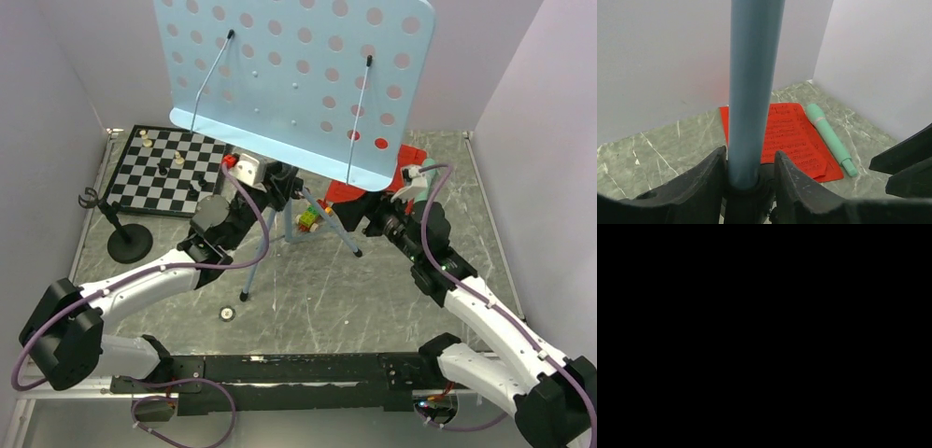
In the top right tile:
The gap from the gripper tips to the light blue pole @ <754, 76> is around 7 cm.
